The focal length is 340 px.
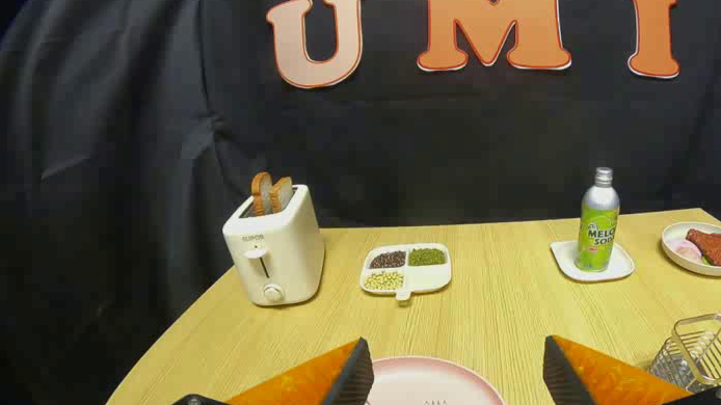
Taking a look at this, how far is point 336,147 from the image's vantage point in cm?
86.3

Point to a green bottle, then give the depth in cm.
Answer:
(598, 225), 41.3 cm

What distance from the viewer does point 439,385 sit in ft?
1.027

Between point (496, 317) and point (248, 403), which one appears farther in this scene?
point (496, 317)

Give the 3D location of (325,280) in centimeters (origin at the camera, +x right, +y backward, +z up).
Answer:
(-6.7, -59.4, -15.8)

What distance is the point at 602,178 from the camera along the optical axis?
404mm

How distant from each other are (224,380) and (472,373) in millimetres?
317

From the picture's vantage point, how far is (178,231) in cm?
89.9

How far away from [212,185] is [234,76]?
1.205 feet

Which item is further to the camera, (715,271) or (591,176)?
(591,176)

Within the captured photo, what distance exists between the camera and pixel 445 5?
626mm

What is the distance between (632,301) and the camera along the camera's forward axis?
35.3 centimetres

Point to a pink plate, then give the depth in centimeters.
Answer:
(463, 400), 28.4 centimeters

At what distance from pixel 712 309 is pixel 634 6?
2.481 feet

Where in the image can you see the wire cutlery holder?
(705, 351)

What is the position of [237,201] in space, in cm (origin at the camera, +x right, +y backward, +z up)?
(-39.0, -102.0, 0.3)

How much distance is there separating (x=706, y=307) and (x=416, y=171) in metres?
0.699

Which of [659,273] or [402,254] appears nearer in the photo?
[659,273]

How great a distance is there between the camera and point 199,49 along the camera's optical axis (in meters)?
0.870

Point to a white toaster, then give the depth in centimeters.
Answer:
(273,252), 49.6 centimeters

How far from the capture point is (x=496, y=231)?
67.8cm
